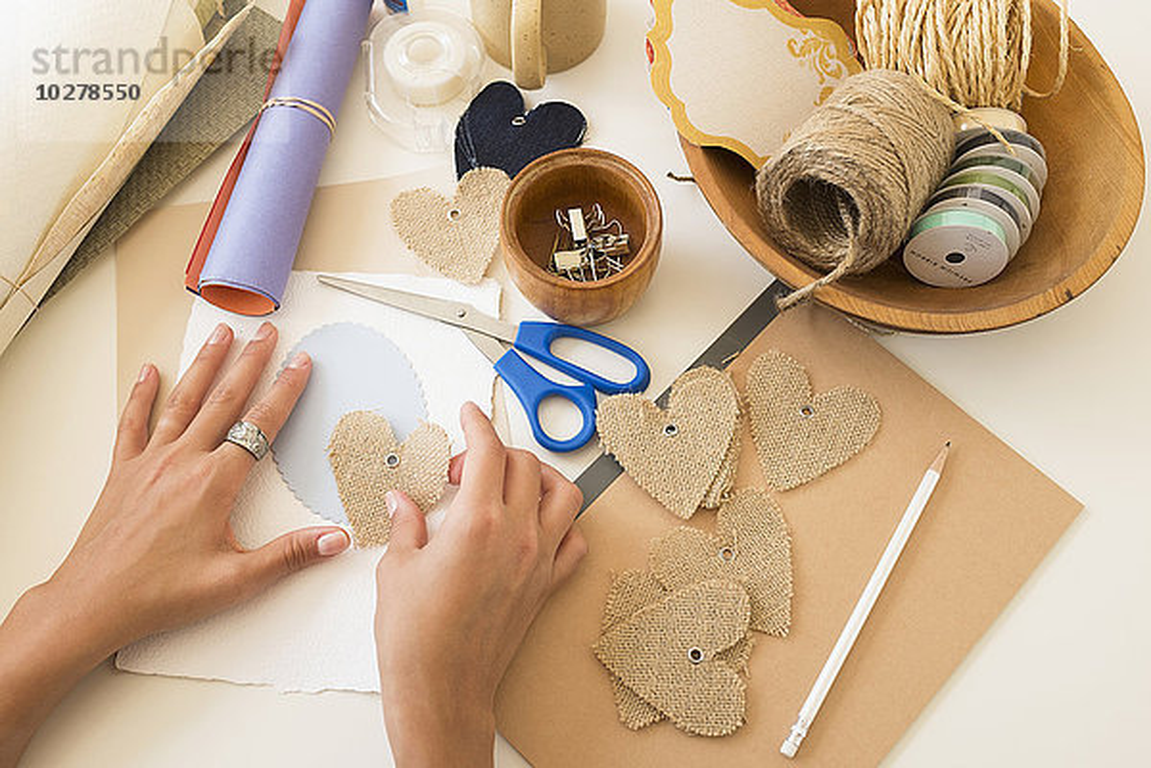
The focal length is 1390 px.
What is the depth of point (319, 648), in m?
0.702
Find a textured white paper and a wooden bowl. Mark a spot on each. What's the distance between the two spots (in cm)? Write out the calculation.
Textured white paper: pixel (263, 511), depth ≈ 73.3 cm
Wooden bowl: pixel (541, 231), depth ≈ 76.3 cm
Offset in the image plane ≈ 21.0 cm
Depth offset = 76.3 - 73.3 = 3.0 cm
Straight-line distance = √(offset in the image plane² + depth offset²) = √(21.0² + 3.0²) = 21.2 cm
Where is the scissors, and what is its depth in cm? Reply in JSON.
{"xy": [511, 363], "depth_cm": 75.3}
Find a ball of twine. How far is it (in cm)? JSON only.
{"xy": [856, 175], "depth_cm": 67.1}
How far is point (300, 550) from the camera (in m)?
0.707
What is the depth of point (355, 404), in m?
0.754
